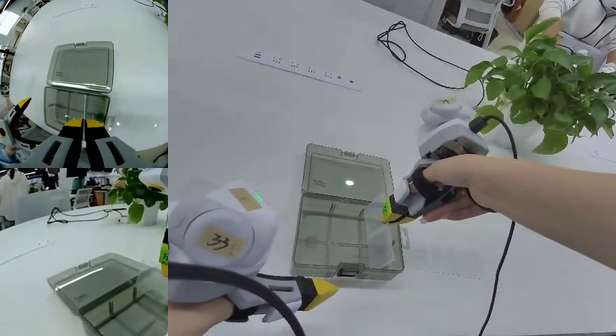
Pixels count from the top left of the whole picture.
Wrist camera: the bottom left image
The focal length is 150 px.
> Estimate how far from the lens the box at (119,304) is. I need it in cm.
Around 21.6 centimetres.
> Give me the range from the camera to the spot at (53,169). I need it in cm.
That's 345.6 centimetres.
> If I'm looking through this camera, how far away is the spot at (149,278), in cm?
It's 24.2 centimetres away.
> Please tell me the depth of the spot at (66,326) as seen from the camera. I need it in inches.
8.2 inches.
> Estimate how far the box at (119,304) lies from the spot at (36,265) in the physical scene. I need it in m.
approx 0.264 metres
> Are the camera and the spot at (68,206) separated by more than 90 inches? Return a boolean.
False
